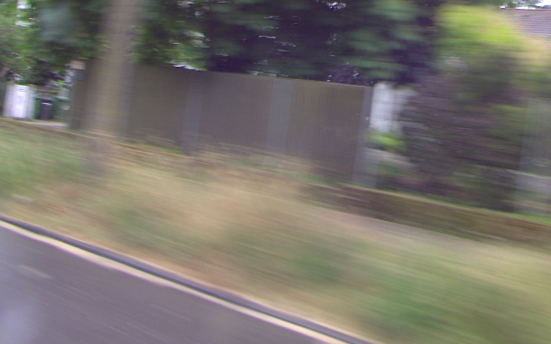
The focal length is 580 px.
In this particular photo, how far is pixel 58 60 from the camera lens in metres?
15.2

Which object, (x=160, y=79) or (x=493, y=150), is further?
(x=160, y=79)

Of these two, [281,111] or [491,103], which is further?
[281,111]

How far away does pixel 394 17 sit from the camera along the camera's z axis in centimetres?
941

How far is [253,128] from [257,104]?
0.43 meters

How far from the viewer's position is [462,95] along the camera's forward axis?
27.4 ft

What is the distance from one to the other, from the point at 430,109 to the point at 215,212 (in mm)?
4017

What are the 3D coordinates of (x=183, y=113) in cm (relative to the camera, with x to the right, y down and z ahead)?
(-180, -114, 1186)

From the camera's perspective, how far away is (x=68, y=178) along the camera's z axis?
27.4 feet

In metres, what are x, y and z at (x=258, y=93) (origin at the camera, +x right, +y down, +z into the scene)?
(-0.30, -1.39, 10.69)

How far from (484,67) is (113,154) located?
17.2 feet

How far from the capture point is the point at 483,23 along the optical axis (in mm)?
9627

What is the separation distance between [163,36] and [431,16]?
10.0 metres

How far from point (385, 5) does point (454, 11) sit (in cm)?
120

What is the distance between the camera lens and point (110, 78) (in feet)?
25.0

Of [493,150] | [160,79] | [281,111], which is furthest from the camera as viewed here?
[160,79]

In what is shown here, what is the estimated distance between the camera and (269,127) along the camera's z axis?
10528 millimetres

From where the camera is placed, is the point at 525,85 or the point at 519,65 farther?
the point at 525,85

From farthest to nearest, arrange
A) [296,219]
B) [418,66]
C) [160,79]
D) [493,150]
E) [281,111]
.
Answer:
[418,66] → [160,79] → [281,111] → [493,150] → [296,219]

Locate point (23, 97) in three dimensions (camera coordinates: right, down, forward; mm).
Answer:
(-9917, -2876, 24220)

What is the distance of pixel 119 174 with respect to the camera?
746cm

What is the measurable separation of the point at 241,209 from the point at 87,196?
2480 mm

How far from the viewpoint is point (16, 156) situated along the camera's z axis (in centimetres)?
887
